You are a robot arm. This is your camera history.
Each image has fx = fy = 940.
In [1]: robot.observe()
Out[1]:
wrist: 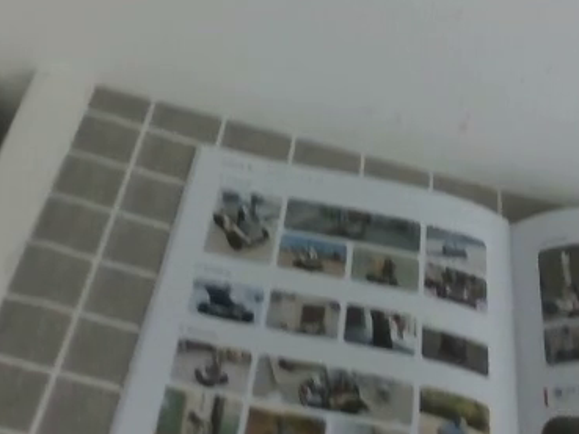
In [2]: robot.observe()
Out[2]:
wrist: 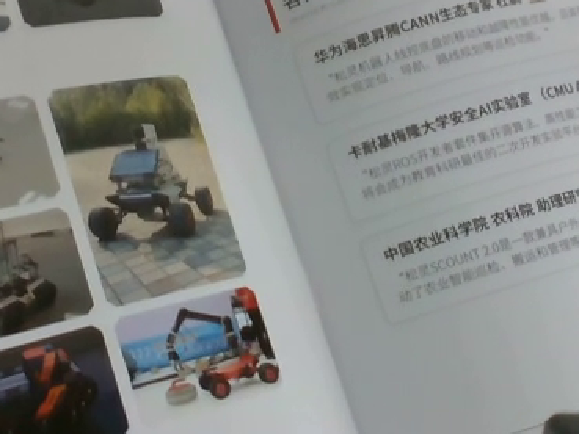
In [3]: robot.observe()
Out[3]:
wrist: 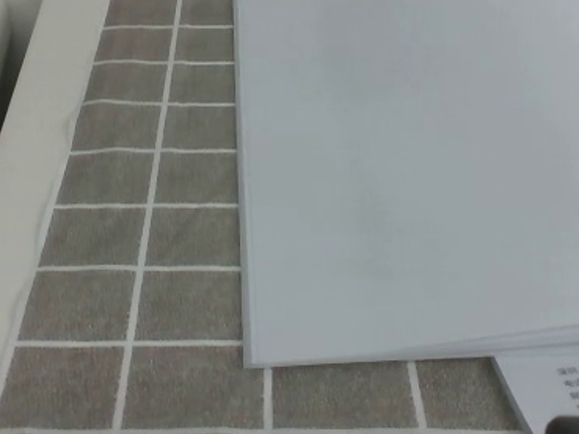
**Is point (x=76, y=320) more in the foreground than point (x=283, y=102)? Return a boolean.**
true

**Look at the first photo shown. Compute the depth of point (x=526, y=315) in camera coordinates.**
61.6 centimetres

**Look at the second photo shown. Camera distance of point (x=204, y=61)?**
26.8 centimetres

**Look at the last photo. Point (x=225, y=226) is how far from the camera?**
40.8 centimetres

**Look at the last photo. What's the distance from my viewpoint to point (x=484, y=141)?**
43.7 centimetres

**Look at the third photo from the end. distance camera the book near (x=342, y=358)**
55.4 centimetres

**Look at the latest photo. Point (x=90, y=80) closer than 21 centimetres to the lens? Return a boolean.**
false

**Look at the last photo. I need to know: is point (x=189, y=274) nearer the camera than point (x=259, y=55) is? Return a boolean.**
true

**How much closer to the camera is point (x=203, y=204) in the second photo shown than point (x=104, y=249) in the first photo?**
32.6 centimetres

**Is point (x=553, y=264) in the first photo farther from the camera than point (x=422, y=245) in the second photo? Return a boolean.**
true

